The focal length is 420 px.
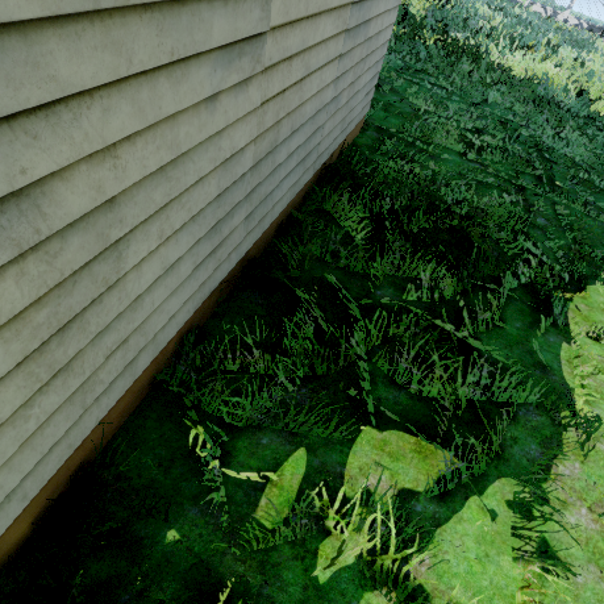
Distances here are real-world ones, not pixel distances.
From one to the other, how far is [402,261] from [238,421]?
9.61ft

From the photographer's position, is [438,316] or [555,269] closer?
[438,316]

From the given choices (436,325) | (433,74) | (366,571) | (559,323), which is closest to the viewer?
(366,571)

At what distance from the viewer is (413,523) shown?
2.94 m

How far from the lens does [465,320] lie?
4.49 metres

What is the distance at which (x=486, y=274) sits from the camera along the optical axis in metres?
5.40

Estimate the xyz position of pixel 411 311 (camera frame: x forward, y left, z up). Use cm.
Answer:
(464, -124, -10)

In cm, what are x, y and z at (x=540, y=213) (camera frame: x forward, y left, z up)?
(699, -424, 157)

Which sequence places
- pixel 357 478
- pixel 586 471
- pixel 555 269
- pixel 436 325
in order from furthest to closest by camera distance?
pixel 555 269 → pixel 436 325 → pixel 586 471 → pixel 357 478

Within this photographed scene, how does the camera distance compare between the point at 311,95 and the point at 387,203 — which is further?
the point at 387,203

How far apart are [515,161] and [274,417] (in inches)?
306

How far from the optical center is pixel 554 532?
298 cm

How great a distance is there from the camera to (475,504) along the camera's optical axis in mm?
3261

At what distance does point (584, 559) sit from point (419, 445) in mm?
1462

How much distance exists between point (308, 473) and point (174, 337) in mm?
1475

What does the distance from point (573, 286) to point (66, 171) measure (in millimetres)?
6183

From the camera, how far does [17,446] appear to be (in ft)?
7.14

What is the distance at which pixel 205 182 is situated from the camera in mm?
2816

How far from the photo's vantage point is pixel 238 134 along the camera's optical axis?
9.71 ft

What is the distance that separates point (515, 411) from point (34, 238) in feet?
13.2

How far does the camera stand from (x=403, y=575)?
2.86 metres

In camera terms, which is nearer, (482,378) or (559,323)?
(482,378)

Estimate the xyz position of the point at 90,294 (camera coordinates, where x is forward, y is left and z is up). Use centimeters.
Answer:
(218, 102, 5)
